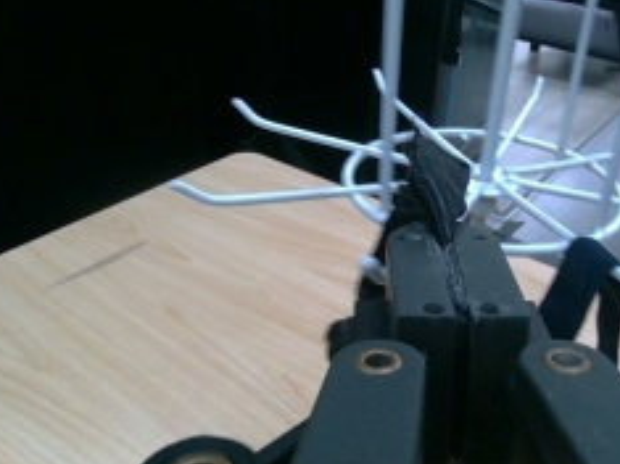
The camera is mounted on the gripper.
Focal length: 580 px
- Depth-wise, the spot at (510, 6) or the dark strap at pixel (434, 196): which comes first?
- the dark strap at pixel (434, 196)
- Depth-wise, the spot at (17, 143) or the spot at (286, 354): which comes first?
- the spot at (286, 354)
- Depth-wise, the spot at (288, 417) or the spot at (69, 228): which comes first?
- the spot at (288, 417)
